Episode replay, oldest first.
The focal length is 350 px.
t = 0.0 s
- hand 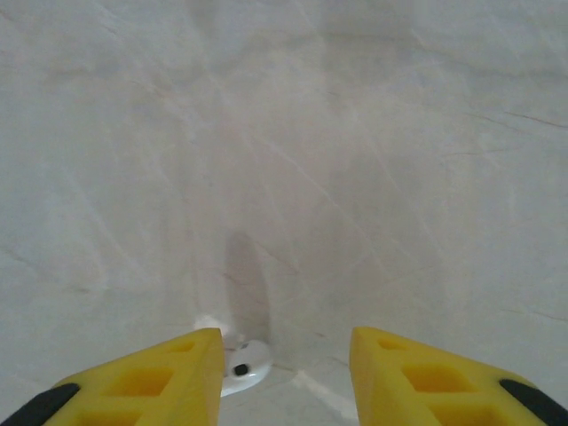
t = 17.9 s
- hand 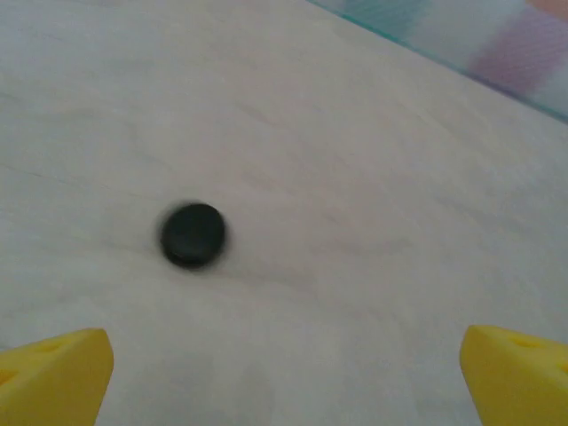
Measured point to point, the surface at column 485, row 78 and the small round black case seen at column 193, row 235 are 42.5 centimetres apart.
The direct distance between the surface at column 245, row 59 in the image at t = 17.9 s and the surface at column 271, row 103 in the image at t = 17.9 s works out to 5.8 centimetres.
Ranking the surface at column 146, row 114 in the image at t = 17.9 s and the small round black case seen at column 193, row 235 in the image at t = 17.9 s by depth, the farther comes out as the surface at column 146, row 114 in the image at t = 17.9 s.
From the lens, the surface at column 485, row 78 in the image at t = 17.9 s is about 44.2 centimetres away.
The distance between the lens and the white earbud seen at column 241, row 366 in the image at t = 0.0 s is 13.2 centimetres.
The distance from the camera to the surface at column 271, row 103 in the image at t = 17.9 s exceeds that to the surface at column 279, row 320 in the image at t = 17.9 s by 7.9 centimetres.
